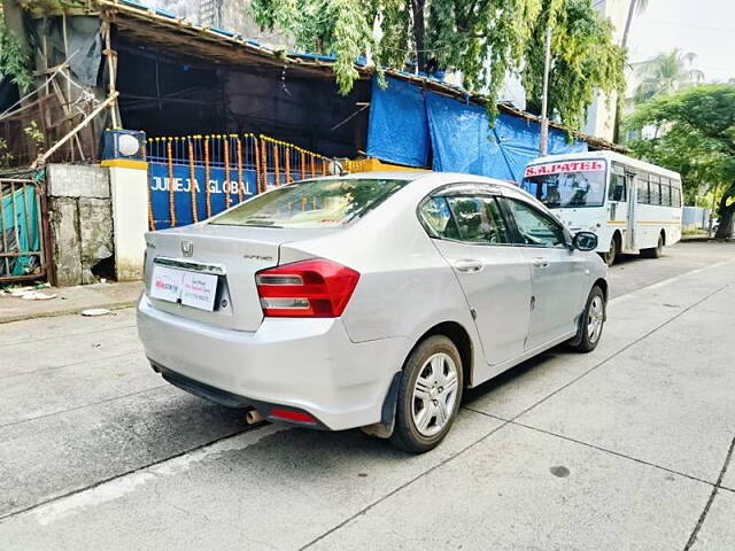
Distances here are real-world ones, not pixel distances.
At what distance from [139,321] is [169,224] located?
21.3 ft

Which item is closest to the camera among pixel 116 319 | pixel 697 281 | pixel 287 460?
pixel 287 460

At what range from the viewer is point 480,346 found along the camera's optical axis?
3.15 m

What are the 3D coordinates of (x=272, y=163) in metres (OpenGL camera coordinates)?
(-2.11, 2.49, -11.59)

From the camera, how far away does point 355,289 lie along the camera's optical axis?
2.34 m

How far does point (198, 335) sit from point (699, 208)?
44.4 metres

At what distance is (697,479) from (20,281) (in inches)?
322

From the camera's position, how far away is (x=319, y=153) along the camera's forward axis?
46.1ft

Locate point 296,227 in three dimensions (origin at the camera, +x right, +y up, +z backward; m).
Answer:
(-0.37, 0.25, -2.72)

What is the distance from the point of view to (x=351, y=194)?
3.11 meters

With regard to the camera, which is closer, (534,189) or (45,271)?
(45,271)

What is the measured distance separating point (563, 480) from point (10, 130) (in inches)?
467

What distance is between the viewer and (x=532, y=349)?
12.4ft

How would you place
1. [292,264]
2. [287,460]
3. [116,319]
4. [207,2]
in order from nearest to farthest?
[292,264] < [287,460] < [116,319] < [207,2]

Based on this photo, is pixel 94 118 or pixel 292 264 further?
pixel 94 118

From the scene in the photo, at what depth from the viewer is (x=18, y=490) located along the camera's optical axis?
2.42 meters

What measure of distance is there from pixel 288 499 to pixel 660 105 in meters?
26.9

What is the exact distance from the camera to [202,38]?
894 cm

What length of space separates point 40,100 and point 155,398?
8.13 m

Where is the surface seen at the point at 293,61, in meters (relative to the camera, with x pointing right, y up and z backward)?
(-1.40, 4.04, -9.83)

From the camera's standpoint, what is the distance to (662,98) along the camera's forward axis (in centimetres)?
2398

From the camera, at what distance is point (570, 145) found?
62.7ft

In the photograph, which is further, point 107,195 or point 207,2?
point 207,2
